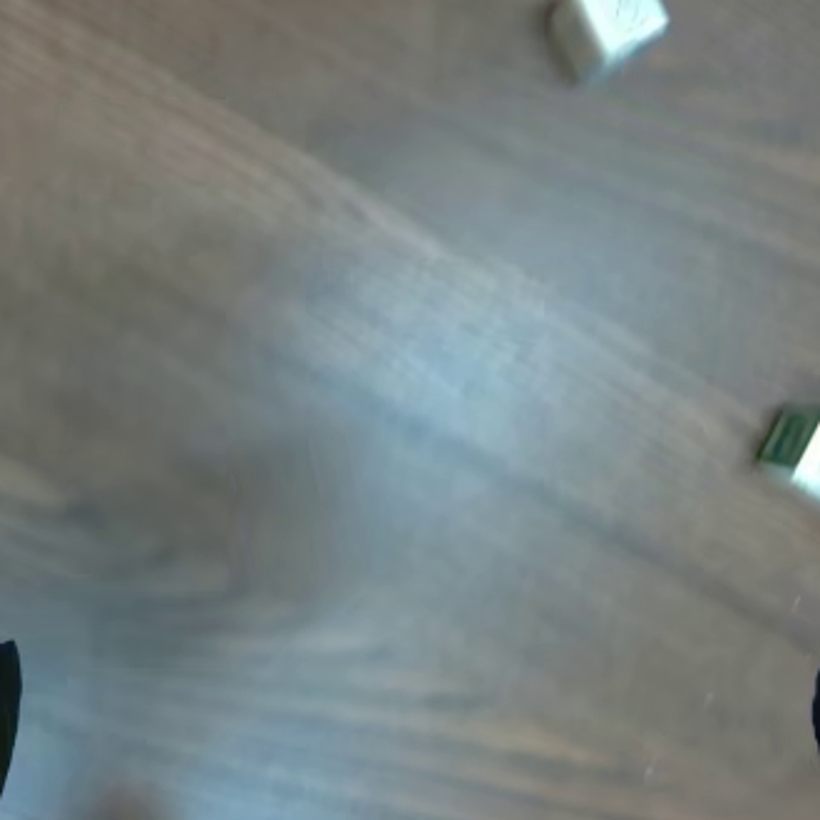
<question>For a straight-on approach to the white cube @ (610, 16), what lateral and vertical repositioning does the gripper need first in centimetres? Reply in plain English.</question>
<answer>To face the white cube @ (610, 16) head-on, the hand should translate 8.6 cm to the right and 6.4 cm up.</answer>
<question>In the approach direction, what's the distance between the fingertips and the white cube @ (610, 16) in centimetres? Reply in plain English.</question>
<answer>Ignoring sideways offset, the white cube @ (610, 16) is ahead of the fingertips along the gripper's pointing direction by 27.2 cm.</answer>
